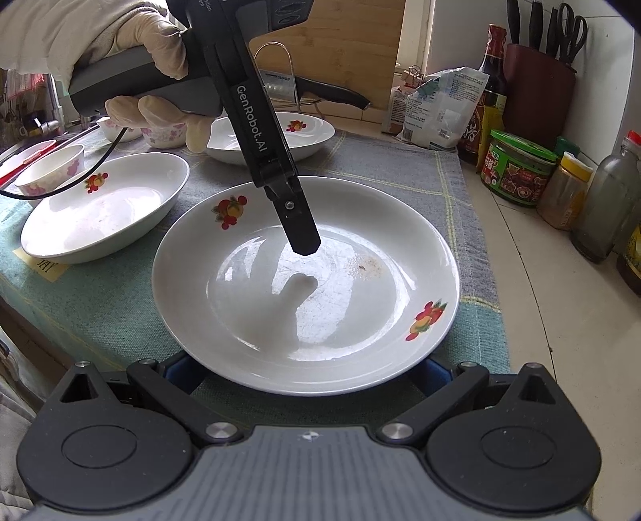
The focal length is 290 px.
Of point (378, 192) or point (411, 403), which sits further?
point (378, 192)

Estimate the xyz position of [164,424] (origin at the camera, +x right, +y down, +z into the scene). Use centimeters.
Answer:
(-3.2, 3.3, 5.4)

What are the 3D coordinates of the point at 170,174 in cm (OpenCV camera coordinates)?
(-13.5, -9.8, 25.7)

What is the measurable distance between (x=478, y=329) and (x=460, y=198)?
0.616ft

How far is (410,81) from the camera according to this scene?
0.409 m

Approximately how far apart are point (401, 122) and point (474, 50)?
0.705ft

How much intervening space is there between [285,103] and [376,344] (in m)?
0.449

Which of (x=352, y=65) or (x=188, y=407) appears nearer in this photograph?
(x=188, y=407)

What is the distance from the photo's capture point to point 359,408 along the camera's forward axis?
131 millimetres

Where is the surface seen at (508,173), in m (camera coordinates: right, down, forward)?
(0.250, -0.128, 0.297)

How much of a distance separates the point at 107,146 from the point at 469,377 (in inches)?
22.46

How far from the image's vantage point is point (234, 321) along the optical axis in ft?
0.479

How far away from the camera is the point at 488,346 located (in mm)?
156

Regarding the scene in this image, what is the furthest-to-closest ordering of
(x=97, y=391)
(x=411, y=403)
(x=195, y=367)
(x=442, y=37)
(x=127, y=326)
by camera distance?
(x=442, y=37) → (x=127, y=326) → (x=411, y=403) → (x=195, y=367) → (x=97, y=391)

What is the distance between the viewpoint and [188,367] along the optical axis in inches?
4.17

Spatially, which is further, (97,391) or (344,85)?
(344,85)

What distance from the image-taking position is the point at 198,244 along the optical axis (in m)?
0.169

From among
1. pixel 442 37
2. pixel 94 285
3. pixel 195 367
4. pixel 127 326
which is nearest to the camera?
pixel 195 367

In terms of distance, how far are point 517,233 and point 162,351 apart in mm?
338

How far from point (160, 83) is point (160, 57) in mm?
21

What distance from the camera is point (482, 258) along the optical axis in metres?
0.220

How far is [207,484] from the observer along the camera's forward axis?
40 mm

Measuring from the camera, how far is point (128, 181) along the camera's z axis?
10.66 inches
